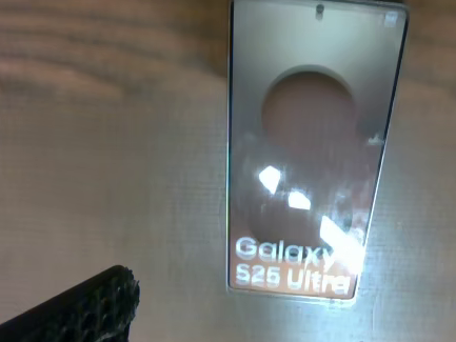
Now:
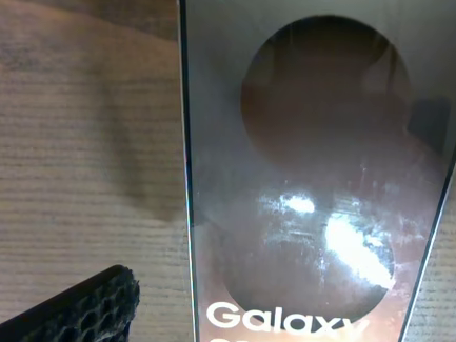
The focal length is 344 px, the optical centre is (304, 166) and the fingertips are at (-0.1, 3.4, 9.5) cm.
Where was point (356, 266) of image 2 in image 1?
[329, 215]
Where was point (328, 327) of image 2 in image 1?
[313, 254]
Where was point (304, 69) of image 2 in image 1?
[297, 99]
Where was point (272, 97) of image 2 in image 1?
[278, 113]
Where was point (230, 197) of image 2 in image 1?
[252, 171]
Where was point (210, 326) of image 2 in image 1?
[237, 254]
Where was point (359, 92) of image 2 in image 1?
[328, 112]
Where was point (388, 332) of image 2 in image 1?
[351, 258]
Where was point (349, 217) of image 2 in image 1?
[323, 186]
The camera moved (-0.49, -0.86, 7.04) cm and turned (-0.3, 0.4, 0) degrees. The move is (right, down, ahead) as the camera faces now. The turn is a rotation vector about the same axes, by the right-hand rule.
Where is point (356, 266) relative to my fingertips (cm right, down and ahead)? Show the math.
Match in image 1: (329, 215)
Lens distortion: small
With the camera's turn undone = (329, 215) rotated by (0.3, -0.4, 0) degrees = (327, 213)
Shift in y = 213 - 266 = -53 px
Pixels from centre = 213 - 166 = 47 px
Depth = (focal length * move down - pixels from centre * move ahead) / shift = (344 * (-0.86) - 47 * 7.04) / (-53) = (-295.84 - 330.88) / (-53) = -626.72 / (-53) = 11.8 cm
Right of the camera = (x - centre x) * depth / focal length = (356 - 304) * 11.8 / 344 = 1.8 cm
Down from the camera = (y - centre y) * depth / focal length = (266 - 166) * 11.8 / 344 = 3.4 cm
Offset = (right, down, depth) - fingertips = (1.8, 3.4, 11.8) - (-0.1, 3.4, 9.5) = (1.9, 0.0, 2.3) cm
Between the fingers? no
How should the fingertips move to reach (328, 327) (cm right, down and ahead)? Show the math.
Match in image 1: (313, 254)
Lens distortion: small
With the camera's turn undone = (313, 254) rotated by (0.3, -0.4, 0) degrees = (311, 252)
Shift in y = 252 - 327 = -75 px
Pixels from centre = 252 - 166 = 86 px
Depth = (focal length * move down - pixels from centre * move ahead) / shift = (344 * (-0.86) - 86 * 7.04) / (-75) = (-295.84 - 605.44) / (-75) = -901.28 / (-75) = 12.0 cm
Right of the camera = (x - centre x) * depth / focal length = (328 - 304) * 12.0 / 344 = 0.8 cm
Down from the camera = (y - centre y) * depth / focal length = (327 - 166) * 12.0 / 344 = 5.6 cm
Offset = (right, down, depth) - fingertips = (0.8, 5.6, 12.0) - (-0.1, 3.4, 9.5) = (0.9, 2.2, 2.5) cm
Between the fingers? no
